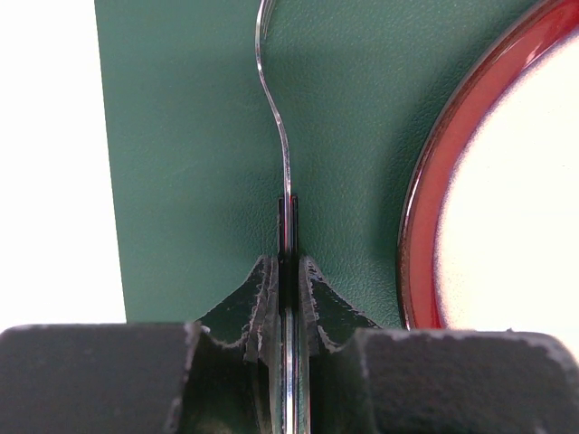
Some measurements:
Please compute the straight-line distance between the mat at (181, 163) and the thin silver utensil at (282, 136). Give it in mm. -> 47 millimeters.
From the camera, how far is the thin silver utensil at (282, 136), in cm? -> 14.8 centimeters.
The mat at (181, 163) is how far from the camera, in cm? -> 15.7 centimeters.
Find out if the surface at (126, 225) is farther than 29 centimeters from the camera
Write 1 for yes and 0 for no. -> 0
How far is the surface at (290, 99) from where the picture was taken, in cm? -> 14.5 centimeters.
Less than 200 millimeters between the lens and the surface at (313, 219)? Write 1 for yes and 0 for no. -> 1
